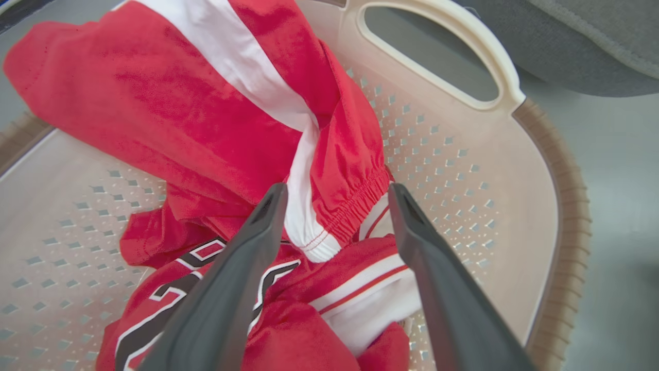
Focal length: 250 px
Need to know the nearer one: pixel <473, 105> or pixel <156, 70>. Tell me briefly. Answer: Should be pixel <156, 70>.
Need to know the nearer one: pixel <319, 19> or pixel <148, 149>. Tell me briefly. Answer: Should be pixel <148, 149>.
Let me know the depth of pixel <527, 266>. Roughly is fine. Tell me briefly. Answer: About 119 mm.
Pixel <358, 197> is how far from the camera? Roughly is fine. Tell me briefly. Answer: It's 149 mm away.
